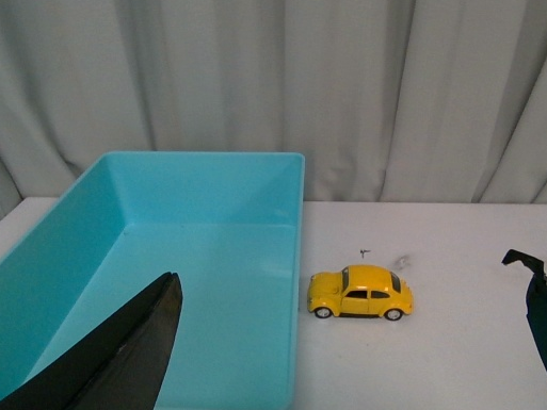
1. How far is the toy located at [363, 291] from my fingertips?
approx. 0.325 meters
